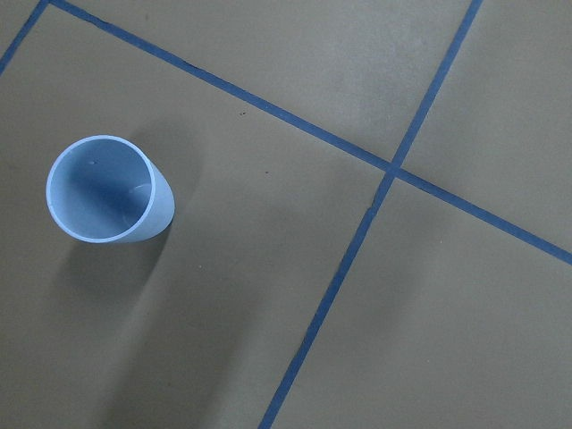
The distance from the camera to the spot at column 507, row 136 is 16.4 inches.
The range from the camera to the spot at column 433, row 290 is 15.6 inches.
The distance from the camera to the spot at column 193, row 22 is 16.8 inches.
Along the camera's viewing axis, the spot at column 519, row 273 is 15.7 inches out.
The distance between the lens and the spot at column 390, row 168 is 16.1 inches.
